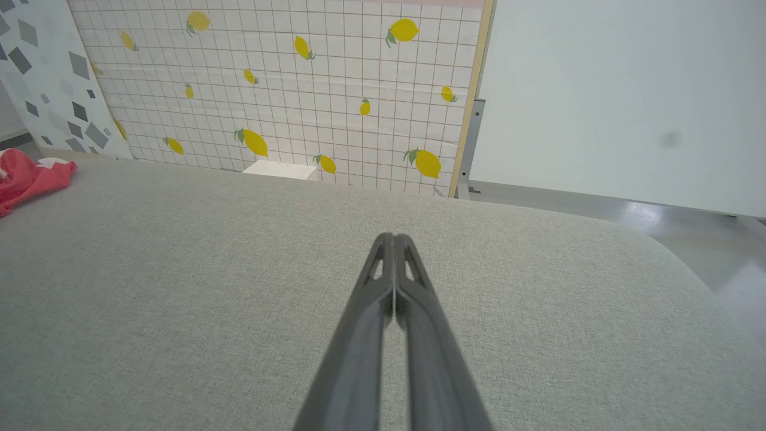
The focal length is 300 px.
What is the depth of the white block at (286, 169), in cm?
102.4
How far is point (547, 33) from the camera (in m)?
0.828
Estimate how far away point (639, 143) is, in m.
0.934
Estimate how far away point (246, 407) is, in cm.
19.7
